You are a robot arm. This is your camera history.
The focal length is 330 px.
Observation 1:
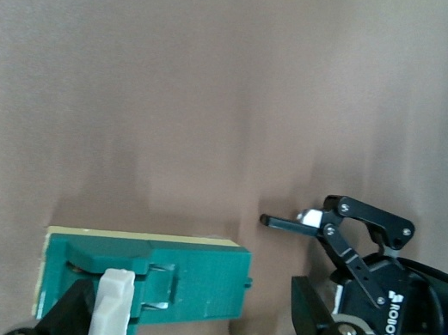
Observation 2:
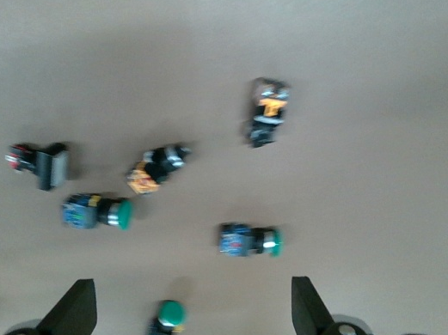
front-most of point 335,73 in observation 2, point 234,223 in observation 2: Point 335,73 in observation 2.
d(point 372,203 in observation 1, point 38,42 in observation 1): 11 inches.
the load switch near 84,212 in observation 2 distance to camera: 16 inches.
